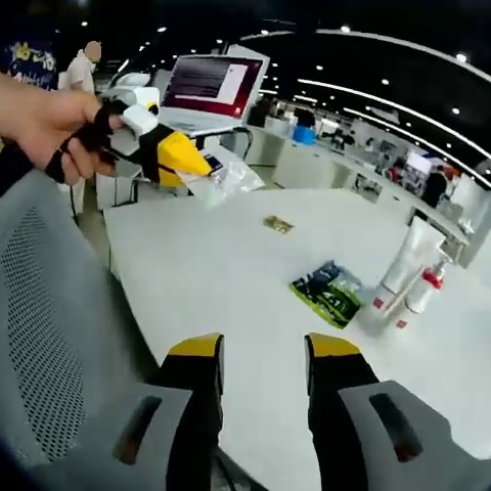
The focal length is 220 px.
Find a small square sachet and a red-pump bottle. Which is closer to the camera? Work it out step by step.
Small square sachet: pixel (278, 224), depth ≈ 52.5 cm
Red-pump bottle: pixel (419, 297), depth ≈ 24.7 cm
Depths: 24.7 < 52.5
Closer: red-pump bottle
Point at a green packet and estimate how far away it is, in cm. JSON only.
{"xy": [327, 288], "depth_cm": 36.4}
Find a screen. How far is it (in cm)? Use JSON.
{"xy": [215, 87], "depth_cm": 54.6}
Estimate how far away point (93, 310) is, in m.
0.20
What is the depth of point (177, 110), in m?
0.59
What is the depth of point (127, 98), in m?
0.15
